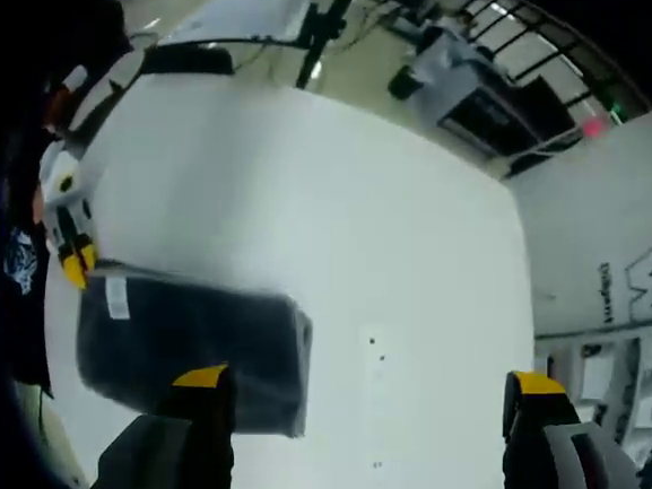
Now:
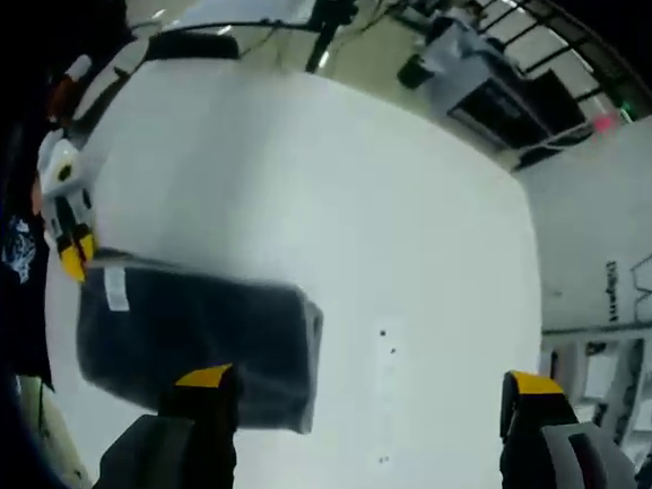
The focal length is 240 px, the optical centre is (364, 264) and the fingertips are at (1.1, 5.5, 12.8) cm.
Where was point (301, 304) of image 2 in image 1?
[291, 314]
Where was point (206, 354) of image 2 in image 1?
[202, 359]
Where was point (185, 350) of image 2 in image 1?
[184, 358]
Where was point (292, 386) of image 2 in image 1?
[282, 390]
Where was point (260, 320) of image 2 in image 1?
[252, 327]
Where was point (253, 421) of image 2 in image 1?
[248, 425]
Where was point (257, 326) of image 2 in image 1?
[249, 333]
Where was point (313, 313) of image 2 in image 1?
[303, 322]
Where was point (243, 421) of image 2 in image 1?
[239, 424]
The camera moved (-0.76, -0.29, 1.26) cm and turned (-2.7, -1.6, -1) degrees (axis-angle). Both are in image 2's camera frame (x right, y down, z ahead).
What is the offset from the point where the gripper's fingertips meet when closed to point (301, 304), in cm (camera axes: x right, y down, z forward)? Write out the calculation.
In image 1: (291, 314)
Lens distortion: small
With the camera's turn undone = (291, 314) rotated by (2.7, 1.6, 1) degrees = (298, 301)
Disparity in x = 298 − 301 = -3 px, too small to triangulate
Depth by eye ≈ 25.5 cm
Right of the camera ≈ -6.9 cm
Down from the camera ≈ 4.4 cm
From the fingertips = (right, down, depth) − fingertips = (-6.9, 4.4, 25.5) − (1.1, 5.5, 12.8) = (-8.0, -1.1, 12.7) cm
Would the fingertips close on that exact spot? no
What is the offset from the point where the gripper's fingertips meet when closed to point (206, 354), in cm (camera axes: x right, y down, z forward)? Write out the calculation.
In image 1: (202, 359)
Lens distortion: too large to triangulate
Depth by eye ≈ 20.1 cm
Right of the camera ≈ -16.8 cm
Down from the camera ≈ 9.5 cm
From the fingertips = (right, down, depth) − fingertips = (-16.8, 9.5, 20.1) − (1.1, 5.5, 12.8) = (-17.9, 4.0, 7.3) cm
Would the fingertips close on that exact spot? no
